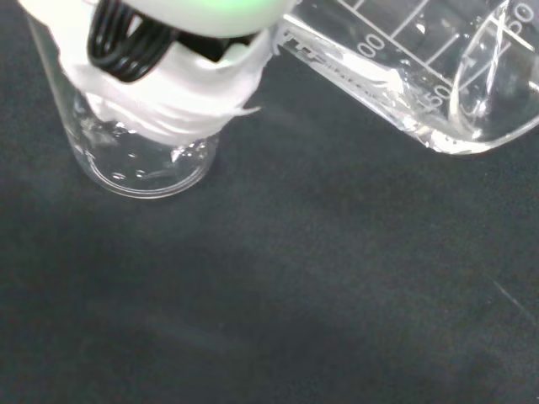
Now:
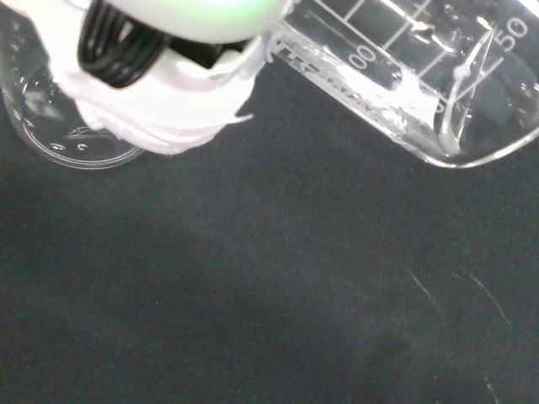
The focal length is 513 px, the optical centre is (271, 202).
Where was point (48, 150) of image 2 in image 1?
[111, 182]
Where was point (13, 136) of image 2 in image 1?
[80, 173]
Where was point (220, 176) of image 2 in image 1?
[278, 195]
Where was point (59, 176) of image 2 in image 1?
[123, 206]
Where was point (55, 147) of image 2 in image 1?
[116, 177]
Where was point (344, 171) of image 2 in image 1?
[410, 181]
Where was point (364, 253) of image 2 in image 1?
[440, 265]
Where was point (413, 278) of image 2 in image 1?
[501, 289]
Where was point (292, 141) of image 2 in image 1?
[351, 156]
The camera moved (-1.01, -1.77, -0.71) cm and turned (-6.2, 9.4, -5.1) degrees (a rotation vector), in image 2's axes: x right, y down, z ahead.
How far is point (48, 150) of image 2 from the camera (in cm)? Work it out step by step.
Same point in image 1: (111, 182)
Lens distortion: small
Without the rotation = (111, 182) rotated by (6.2, -9.4, 5.1) degrees = (15, 103)
Disparity in y = 103 - 150 = -47 px
Pixels from centre = 103 - 202 = -99 px
Depth = (focal length × move down - pixels from centre × move ahead) / disparity = (513 × (-1.77) - (-99) × (-0.71)) / (-47) = (-908.01 - 70.29) / (-47) = -978.3 / (-47) = 20.8 cm
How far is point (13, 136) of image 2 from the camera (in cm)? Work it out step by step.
Same point in image 1: (80, 173)
Lens distortion: small
Without the rotation = (80, 173) rotated by (6.2, -9.4, 5.1) degrees = (-20, 89)
Disparity in y = 89 - 136 = -47 px
Pixels from centre = 89 - 202 = -113 px
Depth = (focal length × move down - pixels from centre × move ahead) / disparity = (513 × (-1.77) - (-113) × (-0.71)) / (-47) = (-908.01 - 80.23) / (-47) = -988.24 / (-47) = 21.0 cm
